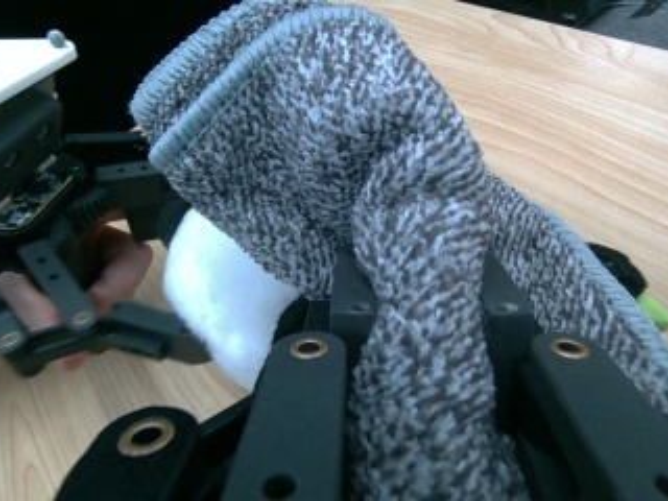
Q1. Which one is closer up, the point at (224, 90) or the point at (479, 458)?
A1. point at (479, 458)

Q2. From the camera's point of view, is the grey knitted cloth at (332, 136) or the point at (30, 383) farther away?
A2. point at (30, 383)

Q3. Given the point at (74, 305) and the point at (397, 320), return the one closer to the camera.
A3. point at (397, 320)

